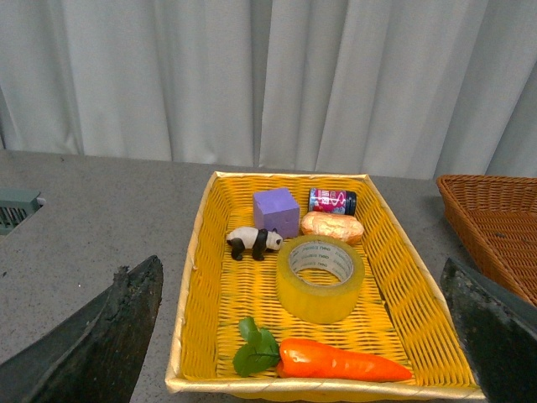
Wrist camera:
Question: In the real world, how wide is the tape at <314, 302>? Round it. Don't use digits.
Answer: Ten centimetres

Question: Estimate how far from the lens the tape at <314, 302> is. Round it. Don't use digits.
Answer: Thirty-eight centimetres

